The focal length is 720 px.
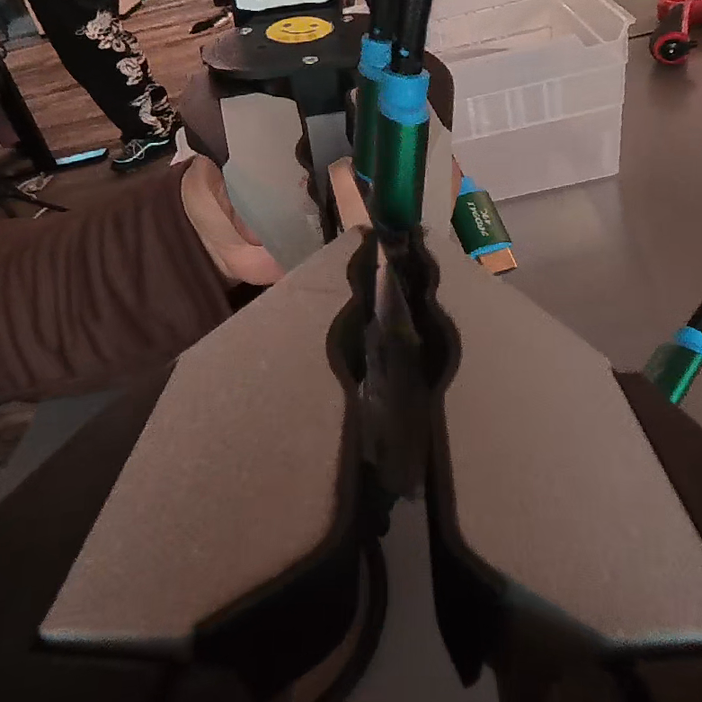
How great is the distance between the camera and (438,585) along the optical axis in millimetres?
81

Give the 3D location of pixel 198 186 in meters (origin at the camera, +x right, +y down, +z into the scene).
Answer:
(-0.066, -0.073, 0.316)

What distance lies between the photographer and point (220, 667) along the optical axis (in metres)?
0.067

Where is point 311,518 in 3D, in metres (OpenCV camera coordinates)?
(-0.004, 0.017, 0.077)

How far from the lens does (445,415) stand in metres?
0.089

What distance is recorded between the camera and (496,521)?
2.97 inches

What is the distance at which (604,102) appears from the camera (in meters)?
0.429

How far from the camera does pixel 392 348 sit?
137 millimetres

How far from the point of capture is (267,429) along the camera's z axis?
3.45 inches

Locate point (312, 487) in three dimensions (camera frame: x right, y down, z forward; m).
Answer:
(-0.004, 0.014, 0.080)

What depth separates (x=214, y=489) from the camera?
0.080 meters

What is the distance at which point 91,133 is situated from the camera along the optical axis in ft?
11.351
